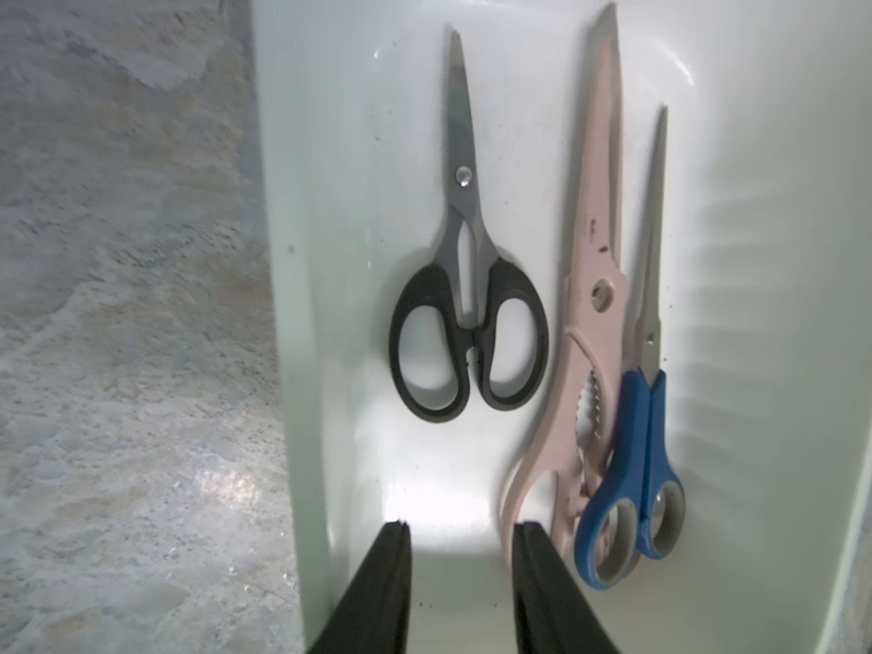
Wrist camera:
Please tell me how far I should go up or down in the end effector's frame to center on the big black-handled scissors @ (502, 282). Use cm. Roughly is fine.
up: 4
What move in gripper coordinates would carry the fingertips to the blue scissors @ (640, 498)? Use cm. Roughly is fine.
right: 7, down: 4, forward: 4
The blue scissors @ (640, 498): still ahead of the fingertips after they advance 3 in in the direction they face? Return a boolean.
False
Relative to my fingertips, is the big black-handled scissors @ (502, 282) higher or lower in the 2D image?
Higher
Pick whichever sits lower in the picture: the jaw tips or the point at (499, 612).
The point at (499, 612)
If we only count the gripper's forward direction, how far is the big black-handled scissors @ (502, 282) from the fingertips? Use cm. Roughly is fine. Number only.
6
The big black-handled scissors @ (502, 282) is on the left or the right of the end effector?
right
